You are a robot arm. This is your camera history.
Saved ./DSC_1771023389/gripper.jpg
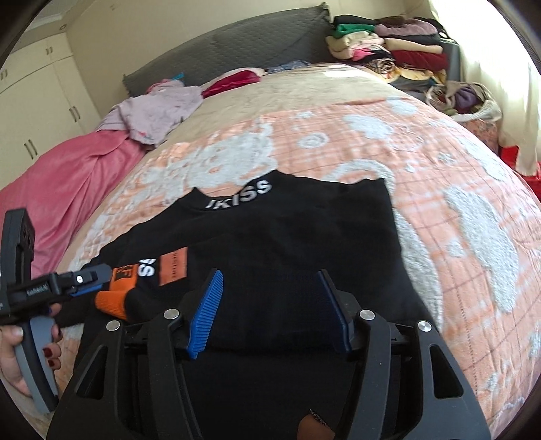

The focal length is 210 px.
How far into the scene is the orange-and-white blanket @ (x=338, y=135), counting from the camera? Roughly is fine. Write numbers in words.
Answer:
Fourteen inches.
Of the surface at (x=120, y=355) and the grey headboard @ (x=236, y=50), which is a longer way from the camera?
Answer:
The grey headboard @ (x=236, y=50).
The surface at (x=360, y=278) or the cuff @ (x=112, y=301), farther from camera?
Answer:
The cuff @ (x=112, y=301).
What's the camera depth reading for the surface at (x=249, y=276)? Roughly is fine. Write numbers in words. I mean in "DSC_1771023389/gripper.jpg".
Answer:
Eight inches.
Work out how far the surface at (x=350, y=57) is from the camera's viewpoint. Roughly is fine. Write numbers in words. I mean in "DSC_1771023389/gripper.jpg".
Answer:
Forty-one inches.
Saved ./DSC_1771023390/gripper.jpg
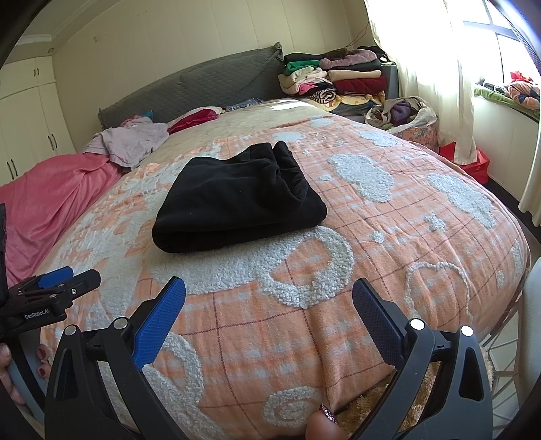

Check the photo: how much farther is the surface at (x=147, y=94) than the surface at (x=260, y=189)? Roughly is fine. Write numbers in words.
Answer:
Fifty-five inches.
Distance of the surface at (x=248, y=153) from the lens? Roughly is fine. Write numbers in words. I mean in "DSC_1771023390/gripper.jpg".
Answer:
Fourteen inches.
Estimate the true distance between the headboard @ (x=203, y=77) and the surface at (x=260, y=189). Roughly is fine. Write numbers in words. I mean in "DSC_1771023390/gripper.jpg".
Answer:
Eighty-four inches.
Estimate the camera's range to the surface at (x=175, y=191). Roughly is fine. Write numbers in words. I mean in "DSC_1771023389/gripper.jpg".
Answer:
Fifteen inches.
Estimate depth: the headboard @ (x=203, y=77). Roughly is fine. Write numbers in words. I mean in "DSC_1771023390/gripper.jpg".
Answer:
Sixty-six inches.
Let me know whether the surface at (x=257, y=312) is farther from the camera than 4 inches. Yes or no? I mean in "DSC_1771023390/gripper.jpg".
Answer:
Yes.
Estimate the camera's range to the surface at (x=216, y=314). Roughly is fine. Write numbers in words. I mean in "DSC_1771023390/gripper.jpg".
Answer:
Seven inches.
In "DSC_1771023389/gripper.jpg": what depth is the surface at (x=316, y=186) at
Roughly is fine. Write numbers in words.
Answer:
Ten inches.
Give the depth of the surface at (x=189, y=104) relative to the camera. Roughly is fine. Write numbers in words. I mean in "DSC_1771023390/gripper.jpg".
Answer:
Sixty-nine inches.
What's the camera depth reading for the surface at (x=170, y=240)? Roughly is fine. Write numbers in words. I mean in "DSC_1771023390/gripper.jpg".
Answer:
Nine inches.
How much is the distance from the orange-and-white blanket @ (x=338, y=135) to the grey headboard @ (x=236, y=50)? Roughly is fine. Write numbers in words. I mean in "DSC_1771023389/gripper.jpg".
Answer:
Sixty-nine inches.
